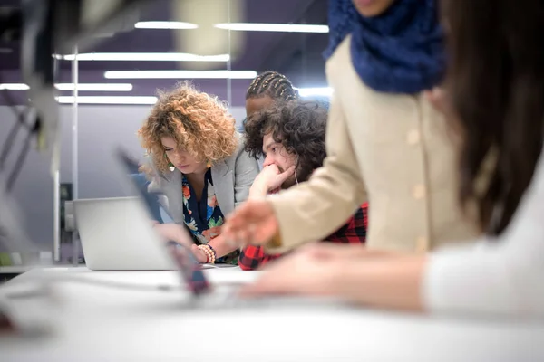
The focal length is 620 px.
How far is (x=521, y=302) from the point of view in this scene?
1.48ft

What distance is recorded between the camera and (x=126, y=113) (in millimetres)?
5203

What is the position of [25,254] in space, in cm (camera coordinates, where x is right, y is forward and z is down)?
(-27, 68, 8)

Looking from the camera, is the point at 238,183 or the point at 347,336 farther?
the point at 238,183

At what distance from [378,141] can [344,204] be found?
121 mm

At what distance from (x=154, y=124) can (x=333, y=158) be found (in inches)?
64.3

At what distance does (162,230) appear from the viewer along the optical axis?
38.2 inches

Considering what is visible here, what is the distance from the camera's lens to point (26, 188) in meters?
4.90

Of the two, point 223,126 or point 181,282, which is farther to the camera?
point 223,126

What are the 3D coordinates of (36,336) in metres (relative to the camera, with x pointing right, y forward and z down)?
(-0.17, 0.46, 0.11)

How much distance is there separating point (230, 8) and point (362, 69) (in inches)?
179

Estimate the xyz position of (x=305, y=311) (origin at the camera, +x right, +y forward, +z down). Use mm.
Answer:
(27, 511, 108)

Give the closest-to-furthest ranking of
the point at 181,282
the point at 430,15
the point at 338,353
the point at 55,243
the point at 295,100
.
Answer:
the point at 338,353 < the point at 181,282 < the point at 430,15 < the point at 295,100 < the point at 55,243

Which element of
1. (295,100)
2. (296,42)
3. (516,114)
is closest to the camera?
(516,114)

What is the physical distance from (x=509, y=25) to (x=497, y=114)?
0.28 feet

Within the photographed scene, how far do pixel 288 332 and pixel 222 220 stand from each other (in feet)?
6.41

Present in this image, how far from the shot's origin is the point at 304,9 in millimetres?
5348

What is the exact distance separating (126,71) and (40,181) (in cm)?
117

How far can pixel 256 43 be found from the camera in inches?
209

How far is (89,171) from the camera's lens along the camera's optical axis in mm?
5102

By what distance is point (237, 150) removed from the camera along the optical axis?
101 inches

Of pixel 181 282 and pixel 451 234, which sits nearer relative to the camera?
pixel 181 282

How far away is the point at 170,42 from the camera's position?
17.3ft
